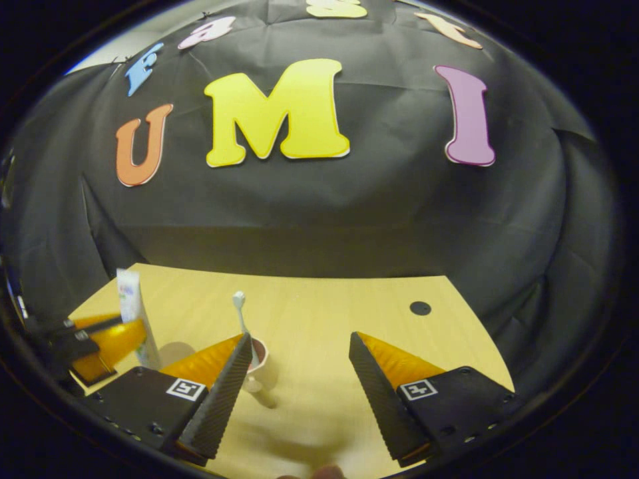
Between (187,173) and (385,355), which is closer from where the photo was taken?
(385,355)

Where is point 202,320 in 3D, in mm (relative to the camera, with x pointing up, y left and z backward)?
(-203, 253, -386)

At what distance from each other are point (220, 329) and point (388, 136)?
1.888 feet

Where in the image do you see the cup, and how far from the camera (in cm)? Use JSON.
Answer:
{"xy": [260, 348], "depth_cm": 24.5}

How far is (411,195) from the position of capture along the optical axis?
0.429 m

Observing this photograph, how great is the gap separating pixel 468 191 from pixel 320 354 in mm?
499

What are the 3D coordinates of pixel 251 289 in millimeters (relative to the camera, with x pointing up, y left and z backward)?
(-144, 172, -514)

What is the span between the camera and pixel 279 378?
270 mm

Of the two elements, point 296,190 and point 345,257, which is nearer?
point 296,190

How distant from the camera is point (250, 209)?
1.599ft

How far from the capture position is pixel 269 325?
0.393 meters

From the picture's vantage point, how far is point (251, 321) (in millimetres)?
400

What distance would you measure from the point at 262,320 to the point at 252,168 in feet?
1.263

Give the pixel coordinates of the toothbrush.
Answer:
(241,316)

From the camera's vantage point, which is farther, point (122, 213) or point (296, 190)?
point (122, 213)

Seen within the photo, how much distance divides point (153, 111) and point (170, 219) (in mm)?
432

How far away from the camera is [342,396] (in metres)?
0.234

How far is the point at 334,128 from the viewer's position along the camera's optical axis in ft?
1.307

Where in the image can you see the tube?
[132,313]

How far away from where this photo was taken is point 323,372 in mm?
284
